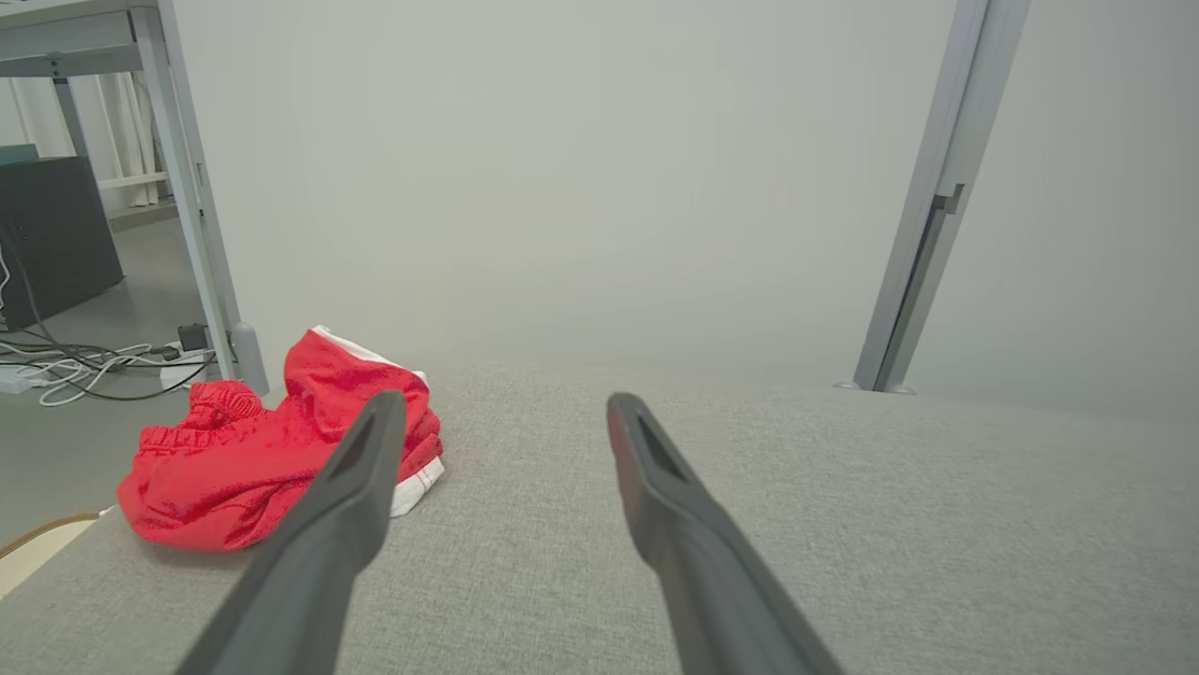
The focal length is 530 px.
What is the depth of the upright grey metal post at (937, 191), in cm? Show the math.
Real size ≈ 7.2 cm
Edge pixels: (908, 184), (967, 200)
Size in pixels = sqrt((967 - 908)^2 + (200 - 184)^2) = 61 px
Distance from the camera = focal length * real size / size in pixels = 530 * 7.2 / 61 = 62.6 cm
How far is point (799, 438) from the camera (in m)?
0.361
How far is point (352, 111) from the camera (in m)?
0.720
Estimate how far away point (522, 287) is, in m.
0.777
